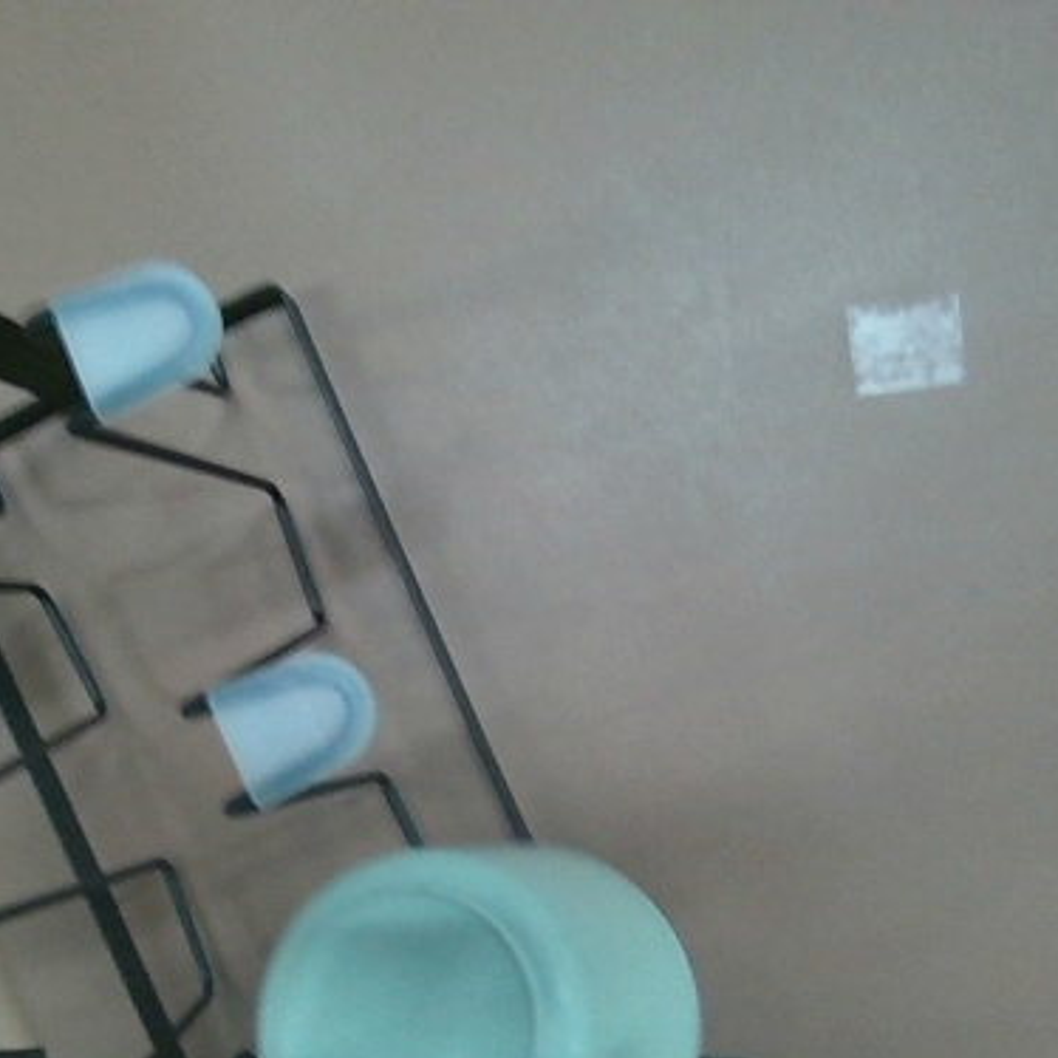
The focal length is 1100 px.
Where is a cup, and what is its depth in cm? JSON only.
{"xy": [476, 1033], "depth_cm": 19.8}
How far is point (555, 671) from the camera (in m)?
0.32
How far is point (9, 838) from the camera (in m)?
0.34
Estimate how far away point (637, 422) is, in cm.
31.1
